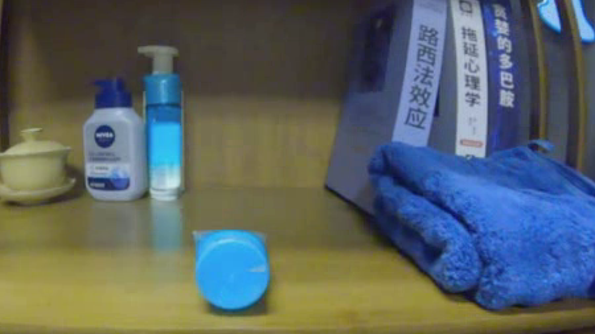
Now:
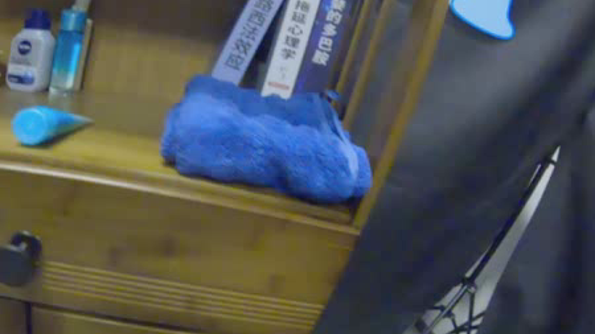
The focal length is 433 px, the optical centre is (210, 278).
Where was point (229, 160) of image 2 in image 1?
[558, 274]
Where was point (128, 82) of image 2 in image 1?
[244, 169]
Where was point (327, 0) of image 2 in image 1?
[490, 24]
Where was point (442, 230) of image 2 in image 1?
hidden
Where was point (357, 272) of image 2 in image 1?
out of view
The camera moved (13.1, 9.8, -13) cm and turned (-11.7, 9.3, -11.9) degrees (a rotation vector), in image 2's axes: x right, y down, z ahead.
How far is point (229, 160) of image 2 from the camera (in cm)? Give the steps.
In image 1: (558, 274)
Lens distortion: too large to triangulate
Depth by eye ≈ 31.8 cm
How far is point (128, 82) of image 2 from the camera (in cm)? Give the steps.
In image 1: (244, 169)
Lens distortion: too large to triangulate
Depth by eye ≈ 59.8 cm
